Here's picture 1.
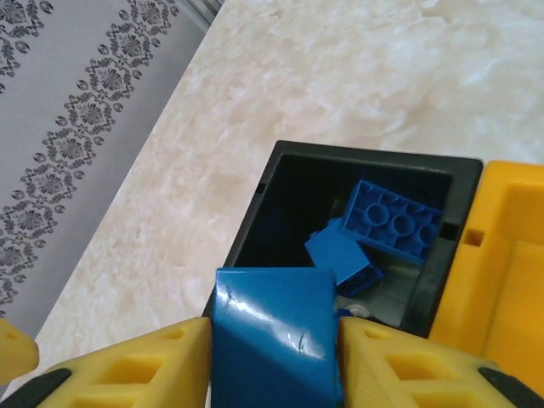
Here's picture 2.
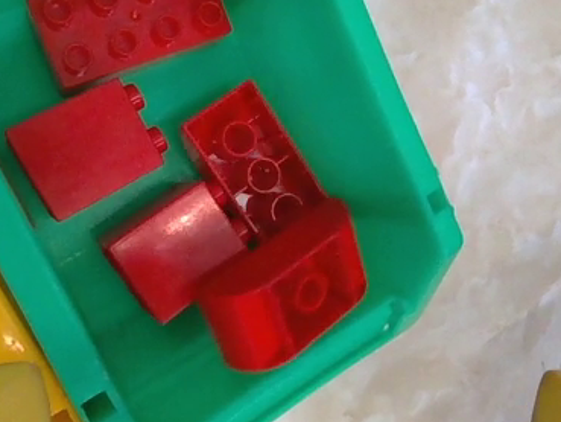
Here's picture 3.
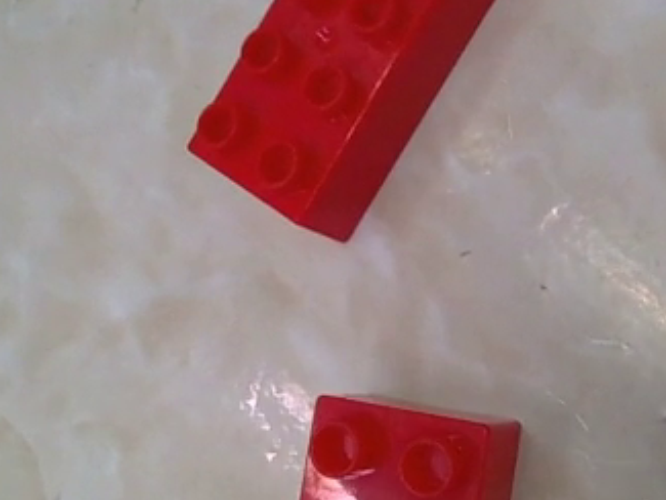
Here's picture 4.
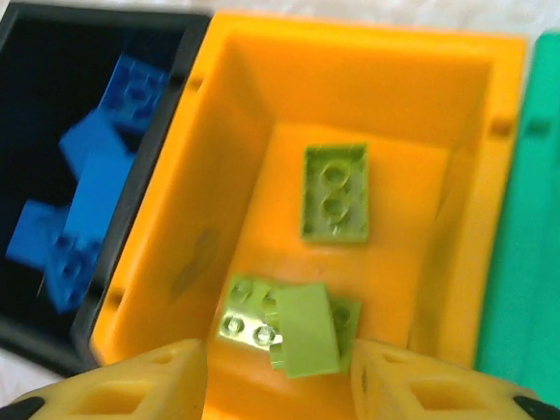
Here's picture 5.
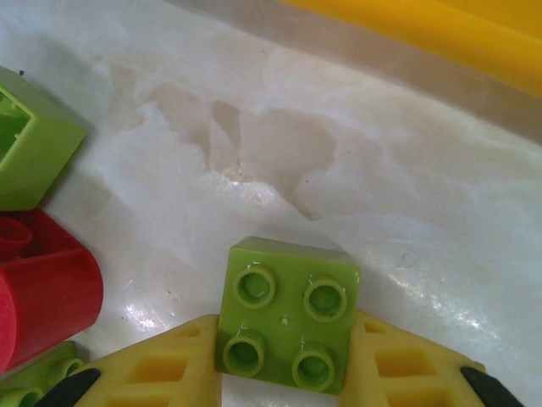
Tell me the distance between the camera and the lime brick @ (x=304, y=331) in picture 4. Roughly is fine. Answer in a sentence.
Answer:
From where the picture was taken, the lime brick @ (x=304, y=331) in picture 4 is about 16 cm away.
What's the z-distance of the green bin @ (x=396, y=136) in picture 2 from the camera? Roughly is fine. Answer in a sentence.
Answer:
The green bin @ (x=396, y=136) in picture 2 sits 18 cm from the camera.
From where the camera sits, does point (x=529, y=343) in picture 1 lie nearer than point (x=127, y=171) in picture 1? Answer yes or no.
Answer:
Yes
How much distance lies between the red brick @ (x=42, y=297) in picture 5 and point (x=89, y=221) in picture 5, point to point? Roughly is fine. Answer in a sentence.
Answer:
The vector from the red brick @ (x=42, y=297) in picture 5 to point (x=89, y=221) in picture 5 has a length of 3 cm.
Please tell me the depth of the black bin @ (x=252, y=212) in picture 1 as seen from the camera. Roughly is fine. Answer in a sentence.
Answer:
The distance between the lens and the black bin @ (x=252, y=212) in picture 1 is 21 cm.
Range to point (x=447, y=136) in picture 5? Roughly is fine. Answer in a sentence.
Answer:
The camera sees point (x=447, y=136) in picture 5 at a depth of 9 cm.
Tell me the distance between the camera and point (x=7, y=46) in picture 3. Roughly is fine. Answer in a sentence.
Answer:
Along the camera's viewing axis, point (x=7, y=46) in picture 3 is 22 cm out.
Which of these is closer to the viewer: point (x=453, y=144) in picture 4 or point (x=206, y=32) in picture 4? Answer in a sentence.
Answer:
In the comparison between point (x=453, y=144) in picture 4 and point (x=206, y=32) in picture 4, the closer to the camera is point (x=206, y=32) in picture 4.
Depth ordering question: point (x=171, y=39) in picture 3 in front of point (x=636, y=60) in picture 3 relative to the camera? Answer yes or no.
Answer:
No
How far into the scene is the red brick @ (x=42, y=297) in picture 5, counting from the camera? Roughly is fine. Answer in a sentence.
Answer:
Relative to the camera, the red brick @ (x=42, y=297) in picture 5 sits at a depth of 8 cm.
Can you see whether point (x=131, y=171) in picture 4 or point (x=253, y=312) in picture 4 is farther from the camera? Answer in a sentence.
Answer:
Checking point (x=131, y=171) in picture 4 against point (x=253, y=312) in picture 4, the farther from the camera turns out to be point (x=253, y=312) in picture 4.
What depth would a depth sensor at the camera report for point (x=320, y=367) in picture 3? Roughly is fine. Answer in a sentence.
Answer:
Point (x=320, y=367) in picture 3 has a depth from the camera of 16 cm.
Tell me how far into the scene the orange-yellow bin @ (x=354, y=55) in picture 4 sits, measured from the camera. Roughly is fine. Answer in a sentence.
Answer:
The orange-yellow bin @ (x=354, y=55) in picture 4 lies at roughly 15 cm from the camera.
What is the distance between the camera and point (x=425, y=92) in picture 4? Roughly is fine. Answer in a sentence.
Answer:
The camera is separated from point (x=425, y=92) in picture 4 by 16 cm.
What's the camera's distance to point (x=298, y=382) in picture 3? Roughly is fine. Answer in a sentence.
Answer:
The camera sees point (x=298, y=382) in picture 3 at a depth of 16 cm.
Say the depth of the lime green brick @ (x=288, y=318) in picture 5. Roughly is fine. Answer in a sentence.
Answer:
The lime green brick @ (x=288, y=318) in picture 5 appears at a camera distance of 8 cm.
